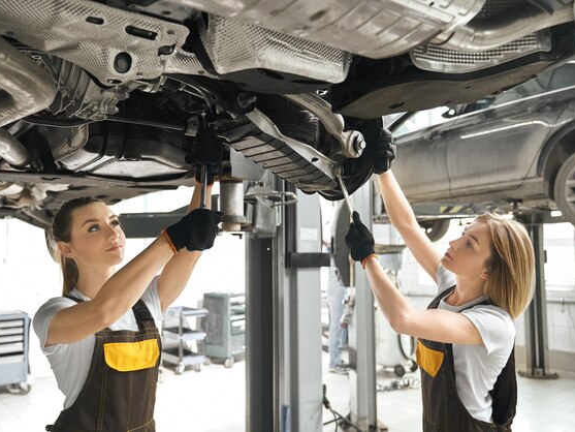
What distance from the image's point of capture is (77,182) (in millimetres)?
2044

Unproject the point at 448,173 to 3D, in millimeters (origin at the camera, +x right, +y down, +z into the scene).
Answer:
(1223, -326, 3827)

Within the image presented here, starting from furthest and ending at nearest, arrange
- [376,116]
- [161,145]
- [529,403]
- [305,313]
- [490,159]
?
[529,403] → [490,159] → [305,313] → [161,145] → [376,116]

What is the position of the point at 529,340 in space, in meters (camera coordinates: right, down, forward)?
(2.58, 1.33, 5.38)

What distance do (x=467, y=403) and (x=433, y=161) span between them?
271 centimetres

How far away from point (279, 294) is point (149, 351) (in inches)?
56.7

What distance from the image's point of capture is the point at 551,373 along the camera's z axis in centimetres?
529

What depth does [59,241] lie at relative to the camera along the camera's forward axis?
149cm

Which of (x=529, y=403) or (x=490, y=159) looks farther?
(x=529, y=403)

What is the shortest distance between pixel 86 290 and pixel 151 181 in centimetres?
80

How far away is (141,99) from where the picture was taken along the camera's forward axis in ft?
5.25

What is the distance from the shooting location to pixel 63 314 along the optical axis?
49.3 inches

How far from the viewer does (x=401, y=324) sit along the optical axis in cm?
135

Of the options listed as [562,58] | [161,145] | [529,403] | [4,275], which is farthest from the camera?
[4,275]

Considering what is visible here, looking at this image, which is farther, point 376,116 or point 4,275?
point 4,275

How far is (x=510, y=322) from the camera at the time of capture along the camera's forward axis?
1.48m

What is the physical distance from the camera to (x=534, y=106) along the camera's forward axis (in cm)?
332

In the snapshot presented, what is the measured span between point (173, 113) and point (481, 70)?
966 mm

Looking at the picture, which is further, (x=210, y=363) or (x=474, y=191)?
(x=210, y=363)

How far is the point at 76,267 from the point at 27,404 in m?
3.37

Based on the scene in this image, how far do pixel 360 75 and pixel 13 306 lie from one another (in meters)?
5.22

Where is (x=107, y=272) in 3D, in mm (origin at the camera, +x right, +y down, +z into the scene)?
(-544, 170, 1521)

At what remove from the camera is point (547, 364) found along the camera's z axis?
5.30 m
